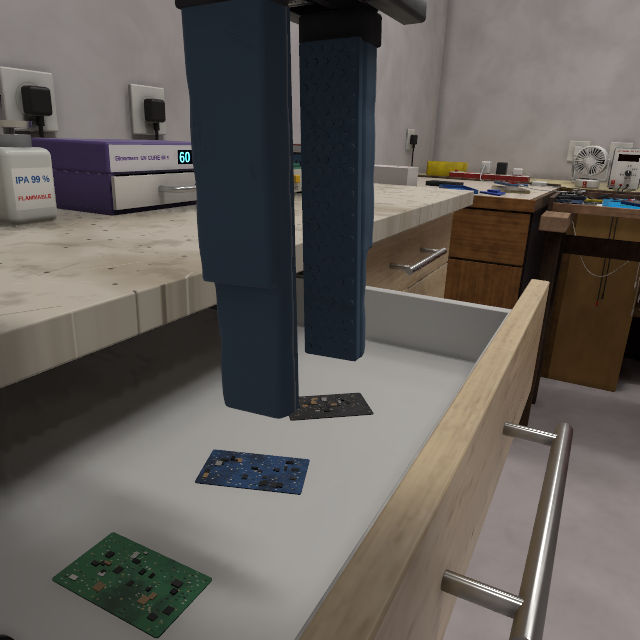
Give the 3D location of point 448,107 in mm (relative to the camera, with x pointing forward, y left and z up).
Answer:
(2561, -601, 994)

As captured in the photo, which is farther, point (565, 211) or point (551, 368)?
point (551, 368)

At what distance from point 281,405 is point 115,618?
162 mm

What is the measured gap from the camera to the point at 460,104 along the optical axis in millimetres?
2534

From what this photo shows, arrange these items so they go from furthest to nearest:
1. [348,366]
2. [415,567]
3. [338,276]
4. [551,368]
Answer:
1. [551,368]
2. [348,366]
3. [338,276]
4. [415,567]

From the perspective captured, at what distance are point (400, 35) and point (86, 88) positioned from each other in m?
1.484

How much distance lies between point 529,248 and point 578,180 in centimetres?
68.1

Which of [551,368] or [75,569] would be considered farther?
[551,368]

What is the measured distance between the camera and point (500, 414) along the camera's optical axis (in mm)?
349

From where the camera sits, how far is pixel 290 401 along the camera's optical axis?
17.5 cm

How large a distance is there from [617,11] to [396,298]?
2275mm

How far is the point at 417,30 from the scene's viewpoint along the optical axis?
2.171m

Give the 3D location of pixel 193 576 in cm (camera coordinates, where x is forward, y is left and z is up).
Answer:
(27.9, 6.5, -13.1)

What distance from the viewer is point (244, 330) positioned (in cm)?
17.0

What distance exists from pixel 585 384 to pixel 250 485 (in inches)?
83.59

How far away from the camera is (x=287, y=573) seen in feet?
0.935

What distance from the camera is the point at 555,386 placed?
2.157 metres

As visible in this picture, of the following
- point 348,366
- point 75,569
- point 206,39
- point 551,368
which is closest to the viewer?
point 206,39

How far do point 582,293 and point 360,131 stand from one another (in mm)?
2126

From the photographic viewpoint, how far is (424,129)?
8.101 ft

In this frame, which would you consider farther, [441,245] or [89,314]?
[441,245]

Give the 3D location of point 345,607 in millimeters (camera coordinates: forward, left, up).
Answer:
(159, -7, -83)

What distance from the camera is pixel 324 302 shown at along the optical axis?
0.729 ft
